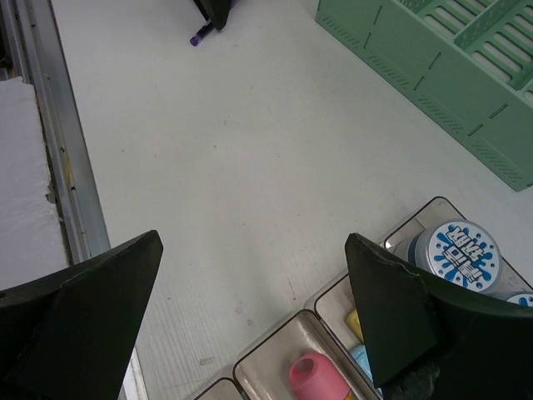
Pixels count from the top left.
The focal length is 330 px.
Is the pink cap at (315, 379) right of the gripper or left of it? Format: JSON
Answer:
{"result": "right"}
